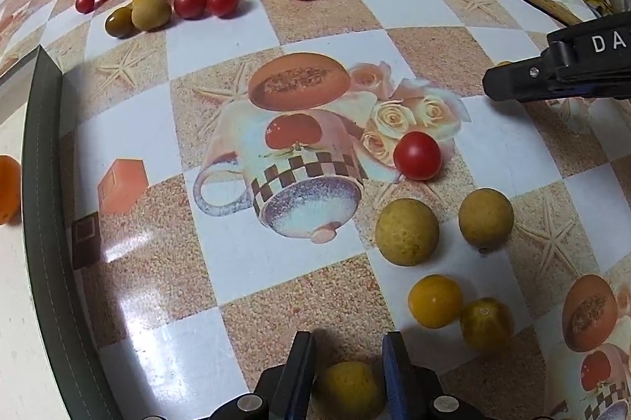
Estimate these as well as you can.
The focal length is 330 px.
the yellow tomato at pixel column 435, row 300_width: 2 cm
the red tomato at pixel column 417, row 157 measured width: 2 cm
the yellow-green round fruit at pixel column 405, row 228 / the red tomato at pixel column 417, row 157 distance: 3 cm
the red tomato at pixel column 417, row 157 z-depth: 13 cm
